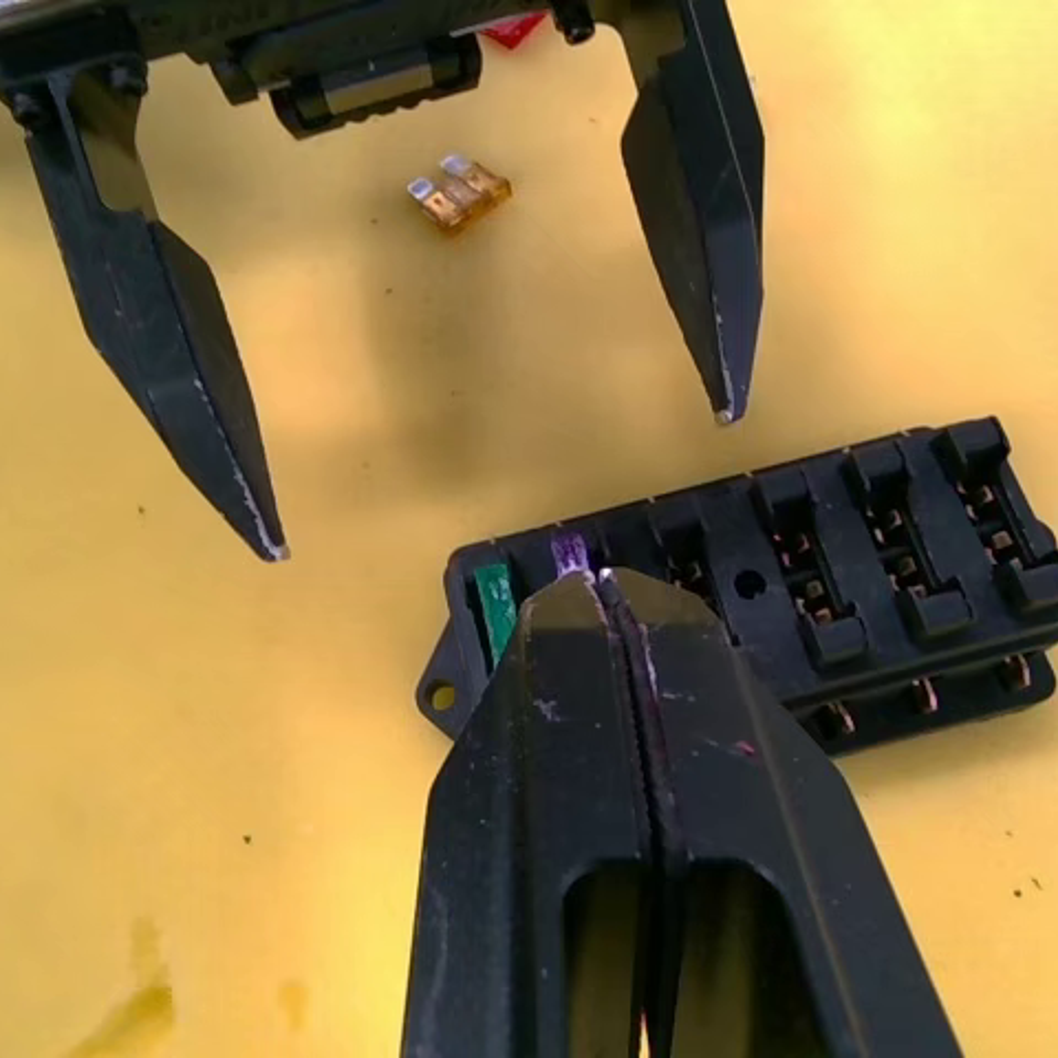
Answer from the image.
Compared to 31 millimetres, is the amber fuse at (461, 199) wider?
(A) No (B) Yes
(A) No
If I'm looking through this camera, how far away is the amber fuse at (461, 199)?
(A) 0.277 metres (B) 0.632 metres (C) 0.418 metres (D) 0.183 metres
(D) 0.183 metres
